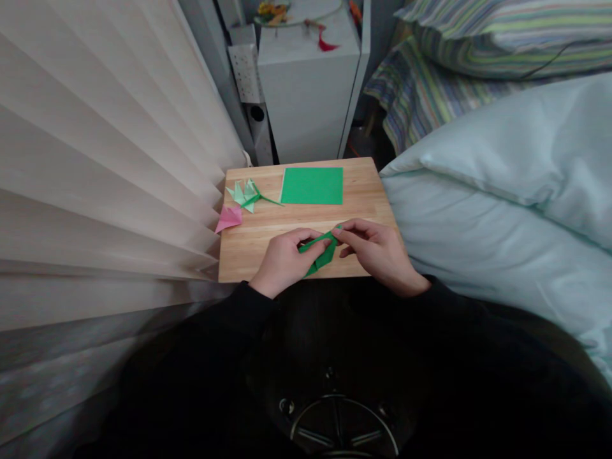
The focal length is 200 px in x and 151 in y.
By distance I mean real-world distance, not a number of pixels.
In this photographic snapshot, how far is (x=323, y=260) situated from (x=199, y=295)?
32.8 centimetres

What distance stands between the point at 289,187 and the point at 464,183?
35.3 cm

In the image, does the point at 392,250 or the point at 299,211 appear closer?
the point at 392,250

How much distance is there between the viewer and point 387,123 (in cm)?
79.8

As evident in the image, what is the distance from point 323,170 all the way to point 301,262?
38.8 cm

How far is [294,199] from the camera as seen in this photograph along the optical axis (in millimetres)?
502

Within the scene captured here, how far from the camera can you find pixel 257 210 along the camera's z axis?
493 mm

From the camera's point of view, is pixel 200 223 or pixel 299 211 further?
pixel 299 211

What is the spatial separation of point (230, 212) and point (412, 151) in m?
0.433

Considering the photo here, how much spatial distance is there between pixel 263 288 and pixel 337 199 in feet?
1.142

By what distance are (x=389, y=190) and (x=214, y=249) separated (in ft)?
1.562

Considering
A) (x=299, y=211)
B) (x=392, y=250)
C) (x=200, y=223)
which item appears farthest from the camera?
(x=299, y=211)

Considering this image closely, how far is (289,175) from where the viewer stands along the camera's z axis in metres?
0.539

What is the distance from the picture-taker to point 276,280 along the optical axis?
0.246 meters

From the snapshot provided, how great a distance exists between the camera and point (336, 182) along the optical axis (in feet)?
1.726

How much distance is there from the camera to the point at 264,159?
0.894 m

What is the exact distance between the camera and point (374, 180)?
52.9cm

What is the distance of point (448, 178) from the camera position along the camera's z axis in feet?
1.435

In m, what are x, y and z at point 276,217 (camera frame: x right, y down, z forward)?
(-0.073, -0.038, 0.483)

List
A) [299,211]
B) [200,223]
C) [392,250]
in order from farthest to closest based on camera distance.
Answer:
[299,211]
[200,223]
[392,250]

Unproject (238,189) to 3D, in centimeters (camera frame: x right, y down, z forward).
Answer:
(-16.5, -12.9, 47.8)

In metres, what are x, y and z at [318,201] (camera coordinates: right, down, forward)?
(0.029, -0.091, 0.499)
